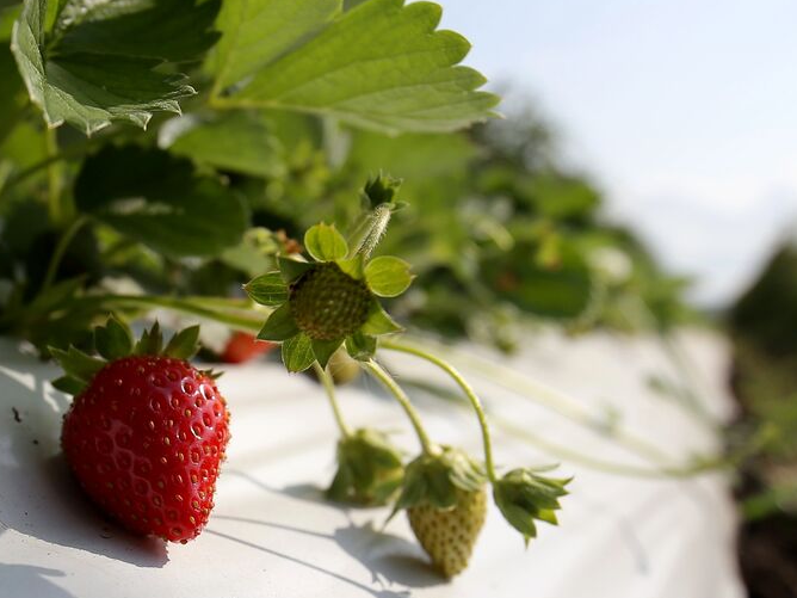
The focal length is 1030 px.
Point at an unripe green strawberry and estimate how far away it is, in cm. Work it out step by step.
Position in the image: (445, 506)
Edge pixels: (440, 451), (451, 577)
Apparent size = sqrt((451 - 440)^2 + (577 - 451)^2) = 126 px
Actual size ≈ 2.6 cm
Depth = focal length * actual size / apparent size = 1030 * 2.6 / 126 = 21.3 cm
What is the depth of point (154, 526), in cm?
18.2
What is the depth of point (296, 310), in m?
0.188
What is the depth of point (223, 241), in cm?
22.2
